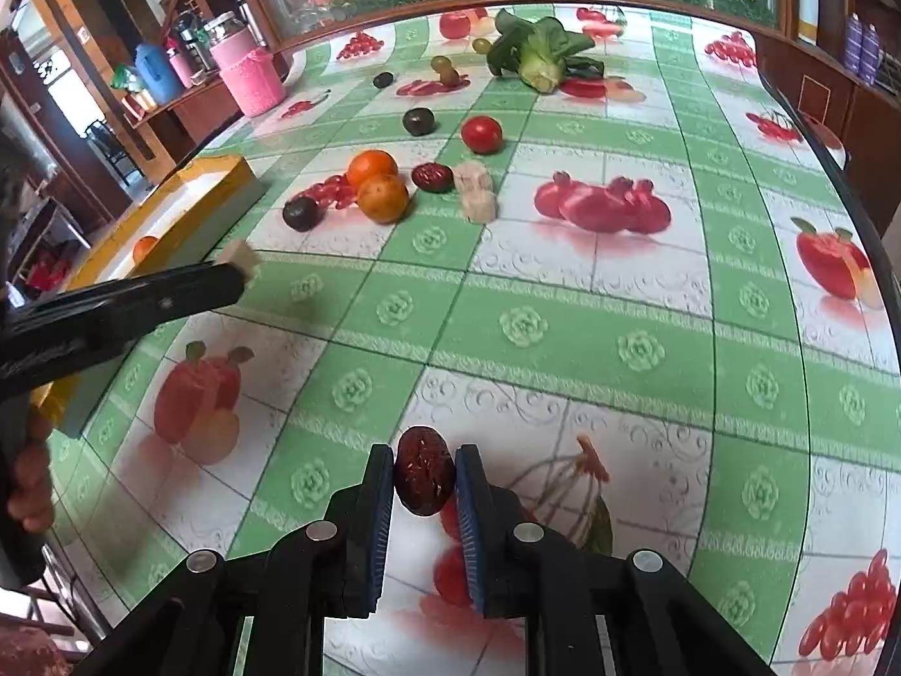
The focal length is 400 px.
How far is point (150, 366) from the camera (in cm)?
24.6
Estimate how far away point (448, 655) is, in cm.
11.7
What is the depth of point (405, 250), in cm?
23.2
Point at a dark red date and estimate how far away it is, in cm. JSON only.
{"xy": [423, 470], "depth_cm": 11.7}
